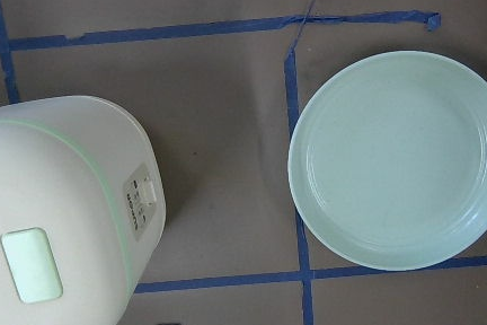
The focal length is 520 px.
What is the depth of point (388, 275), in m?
0.509
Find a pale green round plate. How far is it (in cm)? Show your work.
Location: (401, 159)
Edges: (402, 51), (402, 269)
Size in pixels = 269 - 51 = 218 px
Physical size ~ 20.0 cm
Distance from the camera = focal length * physical size / size in pixels = 520 * 20.0 / 218 = 47.7 cm
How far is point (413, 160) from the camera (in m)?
0.473
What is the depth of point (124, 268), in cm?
33.2
